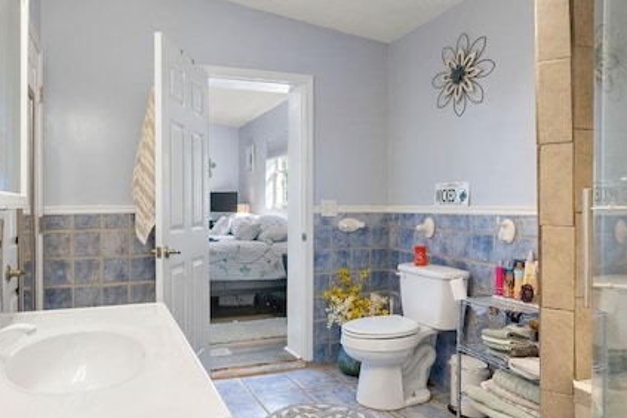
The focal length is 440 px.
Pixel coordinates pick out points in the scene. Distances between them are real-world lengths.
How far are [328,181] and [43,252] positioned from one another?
1930 mm

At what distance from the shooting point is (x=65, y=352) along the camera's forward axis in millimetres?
1146

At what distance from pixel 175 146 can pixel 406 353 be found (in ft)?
5.69

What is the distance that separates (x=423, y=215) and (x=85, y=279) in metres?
2.21

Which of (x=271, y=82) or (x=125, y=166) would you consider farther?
(x=271, y=82)

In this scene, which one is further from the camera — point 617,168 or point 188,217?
point 188,217

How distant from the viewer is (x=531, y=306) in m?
2.18

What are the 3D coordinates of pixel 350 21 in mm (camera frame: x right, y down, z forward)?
(233, -1277, 3104)

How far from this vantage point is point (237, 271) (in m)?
4.53

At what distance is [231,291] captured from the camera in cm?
466

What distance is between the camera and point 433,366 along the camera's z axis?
298 centimetres

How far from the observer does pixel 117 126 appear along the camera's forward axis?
2571 millimetres

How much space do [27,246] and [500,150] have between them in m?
2.57

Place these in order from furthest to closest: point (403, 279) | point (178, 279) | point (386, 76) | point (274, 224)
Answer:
1. point (274, 224)
2. point (386, 76)
3. point (403, 279)
4. point (178, 279)

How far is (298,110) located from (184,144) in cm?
103

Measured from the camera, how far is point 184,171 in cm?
246

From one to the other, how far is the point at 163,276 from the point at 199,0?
71.9 inches

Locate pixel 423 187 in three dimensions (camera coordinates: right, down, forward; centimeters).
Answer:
(72, -14, 311)

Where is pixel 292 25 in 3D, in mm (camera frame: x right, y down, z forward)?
(-161, -1275, 3114)

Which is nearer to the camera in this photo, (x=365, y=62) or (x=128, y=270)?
(x=128, y=270)

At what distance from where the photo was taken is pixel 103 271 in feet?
8.16

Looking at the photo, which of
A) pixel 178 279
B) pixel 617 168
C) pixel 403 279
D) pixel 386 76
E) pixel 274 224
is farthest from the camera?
pixel 274 224

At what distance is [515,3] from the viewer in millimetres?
2492
